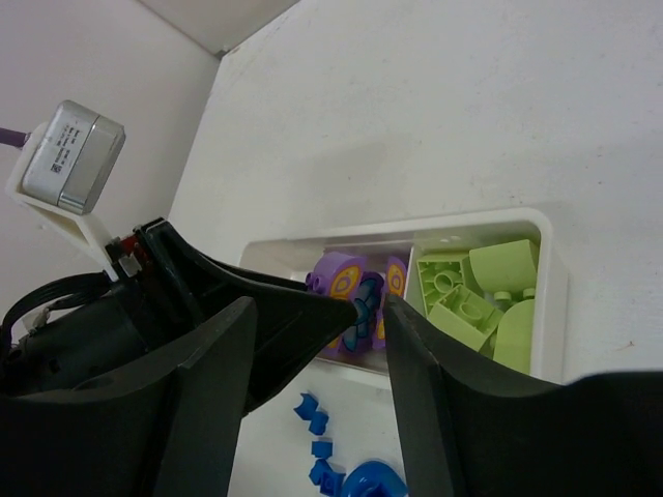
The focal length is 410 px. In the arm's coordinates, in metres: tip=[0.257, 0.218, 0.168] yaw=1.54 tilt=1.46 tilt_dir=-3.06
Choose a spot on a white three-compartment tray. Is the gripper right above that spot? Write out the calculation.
White three-compartment tray: at (410, 238)
Where the gripper would land: (501, 374)
Gap right in the picture ≈ -0.016 m
Gap up in the picture ≈ 0.078 m
Picture right, in the arm's axes = (cos(yaw), sin(yaw)) = (cos(1.54), sin(1.54)) = (0.031, 1.000)
Picture up, in the arm's axes = (-sin(yaw), cos(yaw)) = (-1.000, 0.031)
Move = gap right · picture right + gap up · picture up = -0.016 · (0.031, 1.000) + 0.078 · (-1.000, 0.031) = (-0.078, -0.014) m
Target = tip + move = (0.257, 0.218) + (-0.078, -0.014) = (0.179, 0.204) m
Distance to move = √((-0.078)² + (-0.014)²) = 0.079 m
Lined up (within 0.02 m)? 0.079 ≥ 0.02, so no
